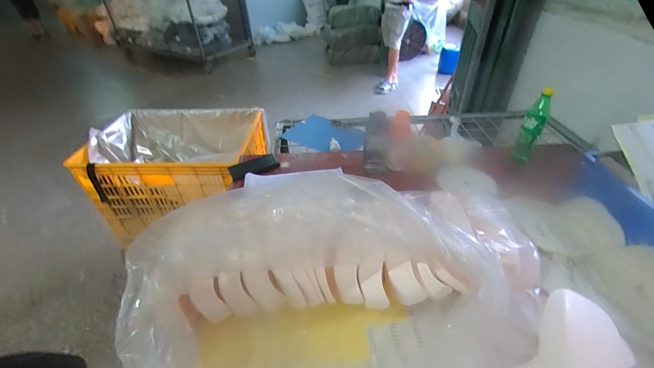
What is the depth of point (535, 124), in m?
0.956
